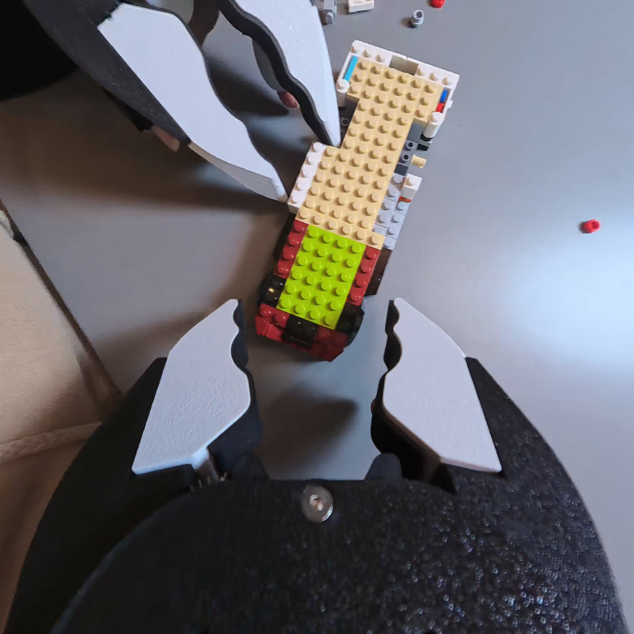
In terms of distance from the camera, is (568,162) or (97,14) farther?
(568,162)

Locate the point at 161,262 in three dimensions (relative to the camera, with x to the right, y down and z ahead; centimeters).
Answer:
(-9.6, -3.4, 16.5)

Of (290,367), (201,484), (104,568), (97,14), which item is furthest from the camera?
(290,367)

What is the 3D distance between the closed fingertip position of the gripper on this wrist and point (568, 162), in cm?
18.3

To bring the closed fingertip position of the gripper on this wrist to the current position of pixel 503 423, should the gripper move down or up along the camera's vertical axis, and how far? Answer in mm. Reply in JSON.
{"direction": "down", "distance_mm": 35}

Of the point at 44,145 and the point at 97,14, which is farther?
the point at 44,145

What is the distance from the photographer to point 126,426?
68 mm

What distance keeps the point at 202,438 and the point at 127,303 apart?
0.137 metres

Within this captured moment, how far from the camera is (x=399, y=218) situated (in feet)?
0.504

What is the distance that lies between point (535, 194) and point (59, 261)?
0.979 feet

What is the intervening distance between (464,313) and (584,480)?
114 mm

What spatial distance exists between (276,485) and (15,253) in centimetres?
20.2

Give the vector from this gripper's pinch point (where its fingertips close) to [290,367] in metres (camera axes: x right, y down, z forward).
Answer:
(-0.016, 0.038, 0.014)

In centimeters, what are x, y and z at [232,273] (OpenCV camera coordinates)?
(-5.2, -2.7, 16.4)

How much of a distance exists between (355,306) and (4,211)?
0.229 metres

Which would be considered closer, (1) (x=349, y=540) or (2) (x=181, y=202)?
(1) (x=349, y=540)

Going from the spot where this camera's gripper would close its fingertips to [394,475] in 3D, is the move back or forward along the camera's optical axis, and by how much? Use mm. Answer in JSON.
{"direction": "back", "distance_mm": 87}

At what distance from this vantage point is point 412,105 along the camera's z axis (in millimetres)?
148

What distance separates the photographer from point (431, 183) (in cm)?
16.7

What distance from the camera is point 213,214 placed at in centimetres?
16.7

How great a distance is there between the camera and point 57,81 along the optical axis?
175mm

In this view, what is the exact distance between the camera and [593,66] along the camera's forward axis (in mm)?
172

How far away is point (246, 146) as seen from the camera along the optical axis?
5.08 inches

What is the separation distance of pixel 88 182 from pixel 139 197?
35mm

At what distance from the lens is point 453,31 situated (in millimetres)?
175

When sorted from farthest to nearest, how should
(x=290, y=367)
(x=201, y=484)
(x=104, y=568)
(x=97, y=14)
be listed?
(x=290, y=367), (x=97, y=14), (x=201, y=484), (x=104, y=568)

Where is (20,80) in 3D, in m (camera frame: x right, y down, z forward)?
(-0.187, -0.149, 0.168)
